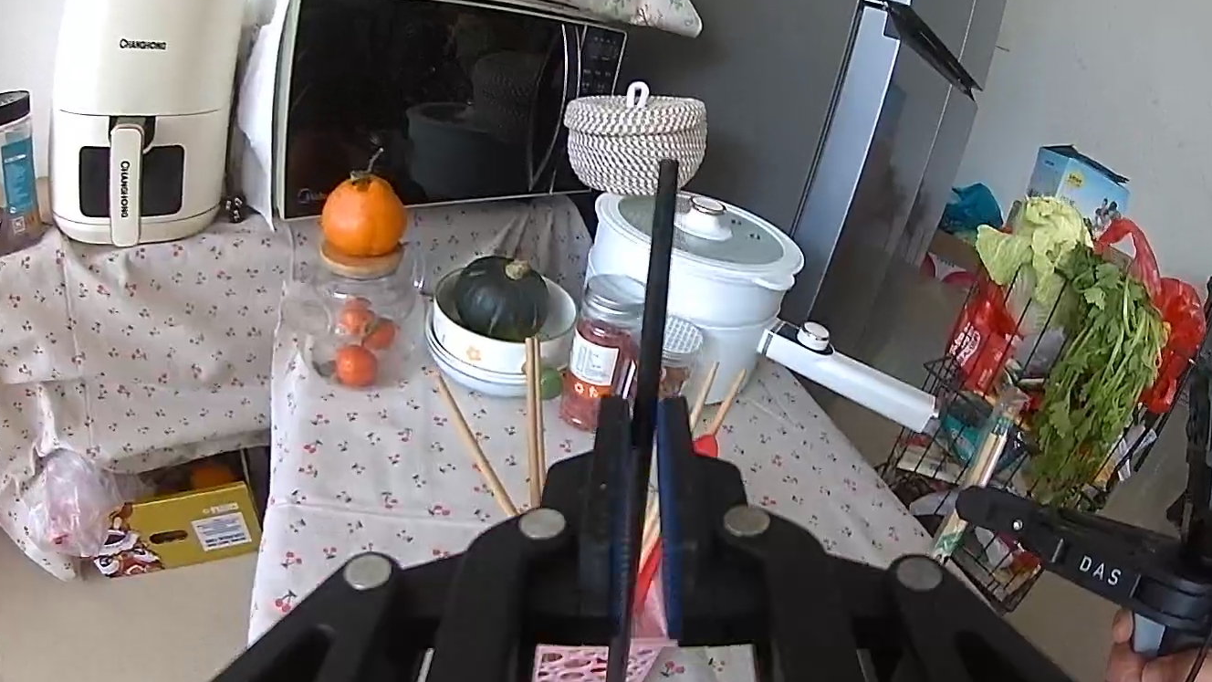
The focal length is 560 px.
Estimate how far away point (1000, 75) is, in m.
2.360
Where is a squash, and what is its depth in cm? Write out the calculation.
Pixel: (501, 300)
Edge pixels: (455, 289), (547, 308)
Apparent span = sqrt((547 - 455)^2 + (308 - 289)^2) = 94 px
Real span ≈ 9.6 cm
Distance = focal length * real span / apparent span = 560 * 9.6 / 94 = 57.2 cm
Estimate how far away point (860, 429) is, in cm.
113.6
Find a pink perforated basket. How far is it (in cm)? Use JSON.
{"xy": [567, 671], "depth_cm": 25.4}
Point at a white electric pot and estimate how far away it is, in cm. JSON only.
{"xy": [735, 267], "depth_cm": 53.1}
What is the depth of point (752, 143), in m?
0.836
